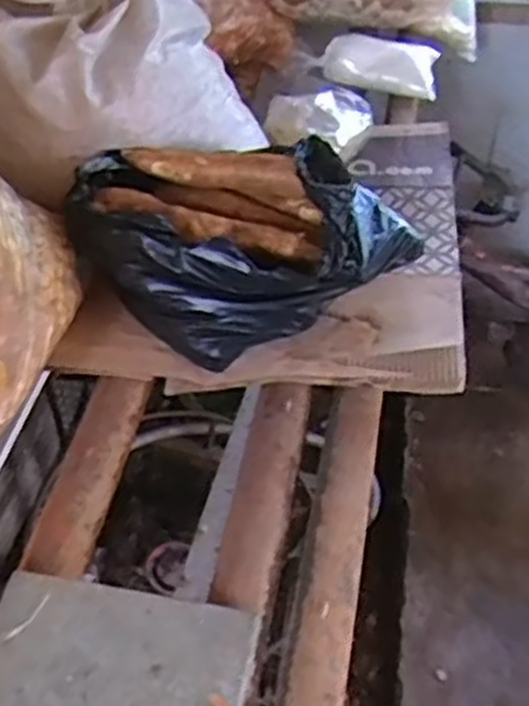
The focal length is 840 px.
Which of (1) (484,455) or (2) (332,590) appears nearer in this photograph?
(2) (332,590)

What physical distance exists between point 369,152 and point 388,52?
0.794ft

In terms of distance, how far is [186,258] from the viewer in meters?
0.802

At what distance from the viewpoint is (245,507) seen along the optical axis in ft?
2.424

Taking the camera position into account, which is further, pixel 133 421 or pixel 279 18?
pixel 279 18

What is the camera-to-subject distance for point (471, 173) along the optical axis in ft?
5.443

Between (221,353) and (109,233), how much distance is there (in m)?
0.161

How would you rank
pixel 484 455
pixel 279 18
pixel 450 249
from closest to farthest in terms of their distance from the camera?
pixel 450 249, pixel 279 18, pixel 484 455

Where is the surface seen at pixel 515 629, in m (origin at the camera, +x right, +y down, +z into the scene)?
(0.463, 0.507, 1.634)

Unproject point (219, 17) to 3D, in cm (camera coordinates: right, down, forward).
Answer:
(-6.8, -50.4, 122.7)

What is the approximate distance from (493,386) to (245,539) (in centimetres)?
132.5

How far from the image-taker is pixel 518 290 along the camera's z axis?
179.4cm

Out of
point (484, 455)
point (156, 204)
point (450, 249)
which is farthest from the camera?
point (484, 455)

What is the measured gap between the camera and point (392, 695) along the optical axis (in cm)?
159.1

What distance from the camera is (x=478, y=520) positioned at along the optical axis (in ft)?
5.910

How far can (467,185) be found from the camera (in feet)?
5.572

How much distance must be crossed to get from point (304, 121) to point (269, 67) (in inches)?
10.72

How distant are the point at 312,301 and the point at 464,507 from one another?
111.5 cm

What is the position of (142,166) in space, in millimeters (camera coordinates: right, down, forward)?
(-131, -200, 885)

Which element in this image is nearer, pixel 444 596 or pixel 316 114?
pixel 316 114

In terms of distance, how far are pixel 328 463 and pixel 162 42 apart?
49.4cm

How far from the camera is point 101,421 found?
81.1 cm

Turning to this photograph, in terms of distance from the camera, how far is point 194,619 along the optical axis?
0.660 metres
